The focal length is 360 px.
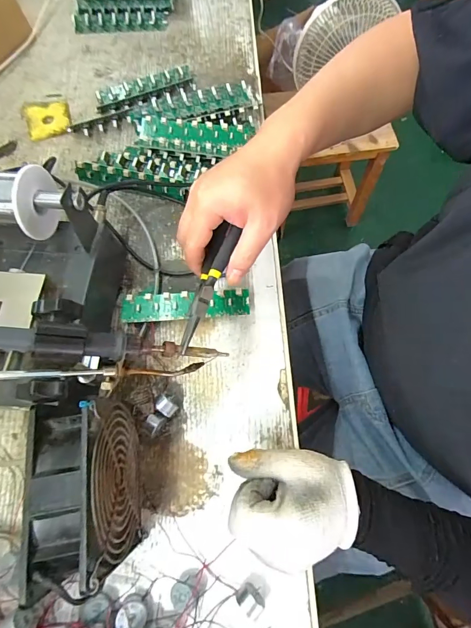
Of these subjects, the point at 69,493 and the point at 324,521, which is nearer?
the point at 69,493

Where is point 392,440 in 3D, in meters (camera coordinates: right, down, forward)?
(0.194, 0.152, 0.433)

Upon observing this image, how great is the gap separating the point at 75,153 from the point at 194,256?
0.284 metres

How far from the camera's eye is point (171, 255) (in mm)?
442

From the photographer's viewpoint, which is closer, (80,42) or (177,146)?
(177,146)

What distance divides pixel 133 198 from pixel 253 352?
0.247m

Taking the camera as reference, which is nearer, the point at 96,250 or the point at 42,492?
the point at 42,492

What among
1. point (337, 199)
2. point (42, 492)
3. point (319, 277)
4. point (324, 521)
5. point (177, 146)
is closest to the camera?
point (42, 492)

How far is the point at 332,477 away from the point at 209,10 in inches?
26.49

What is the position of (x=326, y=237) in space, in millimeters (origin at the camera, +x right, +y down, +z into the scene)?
(317, -260, 1190)

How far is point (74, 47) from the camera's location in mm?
546

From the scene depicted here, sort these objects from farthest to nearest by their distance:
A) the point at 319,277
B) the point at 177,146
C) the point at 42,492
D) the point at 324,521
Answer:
1. the point at 319,277
2. the point at 177,146
3. the point at 324,521
4. the point at 42,492

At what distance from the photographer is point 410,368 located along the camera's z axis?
1.195 feet

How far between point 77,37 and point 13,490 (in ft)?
1.980

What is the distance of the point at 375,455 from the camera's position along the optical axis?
44.6cm

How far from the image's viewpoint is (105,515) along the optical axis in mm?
280

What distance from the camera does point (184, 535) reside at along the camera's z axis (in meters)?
0.353

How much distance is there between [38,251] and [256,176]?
0.757ft

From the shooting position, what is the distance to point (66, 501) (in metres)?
0.259

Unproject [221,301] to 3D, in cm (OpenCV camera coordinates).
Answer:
(-1.1, -1.5, 40.1)

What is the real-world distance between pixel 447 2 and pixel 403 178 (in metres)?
0.825

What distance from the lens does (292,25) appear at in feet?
3.408

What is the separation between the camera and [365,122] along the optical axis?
0.347 m
